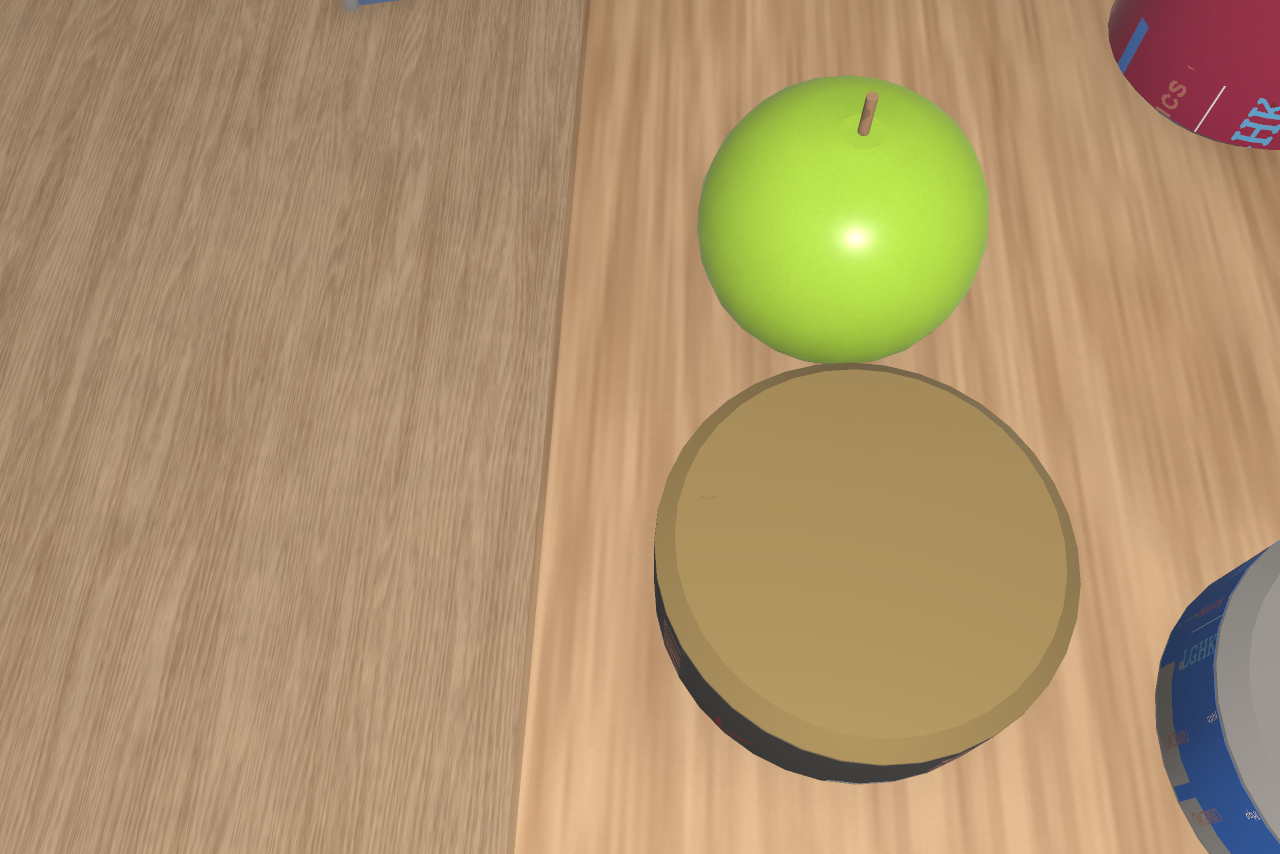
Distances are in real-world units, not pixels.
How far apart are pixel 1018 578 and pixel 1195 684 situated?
0.042m

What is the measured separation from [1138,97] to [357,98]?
119.8 cm

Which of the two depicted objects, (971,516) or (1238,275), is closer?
(971,516)

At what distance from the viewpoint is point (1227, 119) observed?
0.279m

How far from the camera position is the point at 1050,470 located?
0.249m

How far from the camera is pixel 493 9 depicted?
4.603 ft

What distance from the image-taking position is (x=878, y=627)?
0.647 ft

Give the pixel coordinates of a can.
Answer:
[862, 572]

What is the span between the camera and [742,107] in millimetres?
301

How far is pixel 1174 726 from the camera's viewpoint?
8.28 inches

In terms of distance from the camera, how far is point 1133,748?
220 mm

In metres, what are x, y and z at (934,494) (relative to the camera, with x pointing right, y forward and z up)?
(0.059, 0.209, -0.014)

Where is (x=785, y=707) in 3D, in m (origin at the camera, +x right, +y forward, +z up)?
(0.027, 0.191, -0.052)

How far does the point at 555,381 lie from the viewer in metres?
0.262

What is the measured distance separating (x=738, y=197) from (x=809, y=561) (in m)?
0.080

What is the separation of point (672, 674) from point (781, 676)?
41mm

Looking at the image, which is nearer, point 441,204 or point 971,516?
point 971,516

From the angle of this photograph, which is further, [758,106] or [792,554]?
[758,106]
